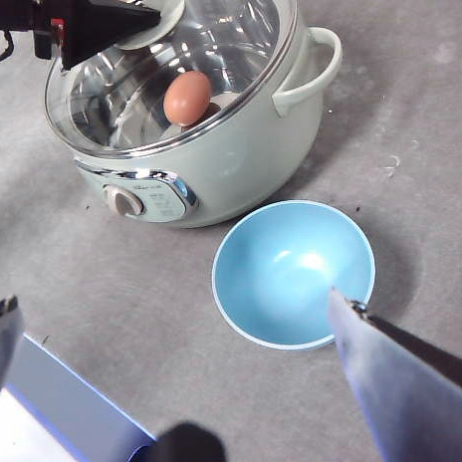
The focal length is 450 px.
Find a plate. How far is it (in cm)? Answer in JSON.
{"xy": [293, 274], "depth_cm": 37.8}
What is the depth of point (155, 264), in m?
0.452
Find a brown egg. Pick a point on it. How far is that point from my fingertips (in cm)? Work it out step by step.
Where the fingertips would meet: at (179, 308), depth: about 13.4 cm
Brown egg: at (188, 98), depth: about 42.9 cm
Ahead = object depth - fingertip depth = 42.9 - 13.4 = 29.5 cm
Right of the fingertips: about 0.8 cm
Down from the fingertips: about -14.4 cm
Straight-line distance = sqrt(ahead^2 + right^2 + down^2) = sqrt(29.5^2 + 0.8^2 + (-14.4)^2) = 32.8 cm
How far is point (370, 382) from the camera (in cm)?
11.2
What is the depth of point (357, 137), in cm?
43.0
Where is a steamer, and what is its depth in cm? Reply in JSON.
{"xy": [241, 163], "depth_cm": 35.8}
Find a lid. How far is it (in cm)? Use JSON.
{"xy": [231, 44], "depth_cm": 44.2}
